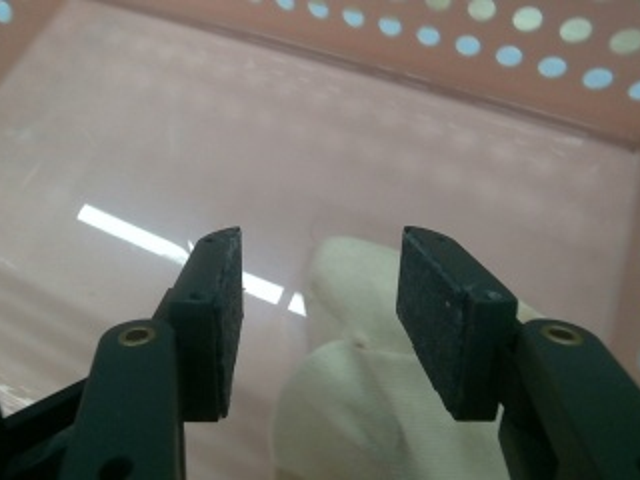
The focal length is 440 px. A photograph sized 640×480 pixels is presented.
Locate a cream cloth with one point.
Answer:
(365, 399)

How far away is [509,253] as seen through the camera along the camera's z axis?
0.522ft

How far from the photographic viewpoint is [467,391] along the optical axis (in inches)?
3.08

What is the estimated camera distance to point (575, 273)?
0.156 meters

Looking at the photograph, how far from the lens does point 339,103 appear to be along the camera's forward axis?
0.599 feet

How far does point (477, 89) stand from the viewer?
0.581 ft

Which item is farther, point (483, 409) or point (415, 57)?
point (415, 57)

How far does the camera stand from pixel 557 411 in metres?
0.059

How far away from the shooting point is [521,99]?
0.570ft

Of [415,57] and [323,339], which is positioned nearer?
[323,339]

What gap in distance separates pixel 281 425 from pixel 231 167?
9.9 cm

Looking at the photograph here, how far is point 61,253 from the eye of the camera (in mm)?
163

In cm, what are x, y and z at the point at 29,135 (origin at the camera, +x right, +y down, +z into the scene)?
(-12.9, -4.7, 18.2)

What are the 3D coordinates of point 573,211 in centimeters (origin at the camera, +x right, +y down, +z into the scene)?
(9.1, -1.0, 16.3)

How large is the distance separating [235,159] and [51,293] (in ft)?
0.288

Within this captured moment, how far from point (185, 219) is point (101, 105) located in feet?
0.237

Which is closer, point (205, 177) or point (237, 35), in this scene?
point (205, 177)

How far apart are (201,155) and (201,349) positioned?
12.1cm
